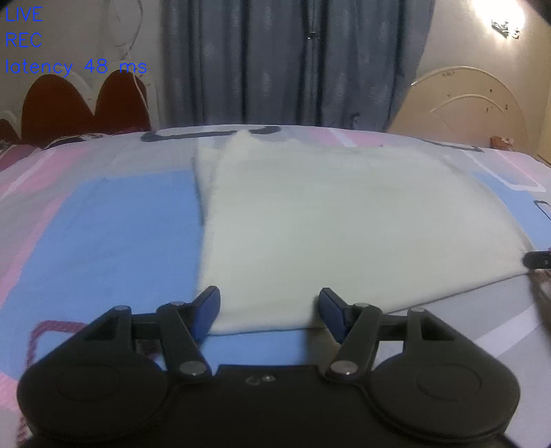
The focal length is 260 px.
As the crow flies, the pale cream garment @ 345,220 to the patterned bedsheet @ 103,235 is 19.9 centimeters.
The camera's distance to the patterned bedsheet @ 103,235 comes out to 18.0 centimeters.
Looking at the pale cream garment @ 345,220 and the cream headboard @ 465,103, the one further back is the cream headboard.
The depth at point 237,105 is 110.0 centimeters.
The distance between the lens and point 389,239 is 18.9 centimeters.
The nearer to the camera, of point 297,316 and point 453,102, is point 297,316.
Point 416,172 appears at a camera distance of 28.8 centimeters.
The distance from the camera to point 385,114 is 112.1 centimeters.
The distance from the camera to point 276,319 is 13.6 centimeters.
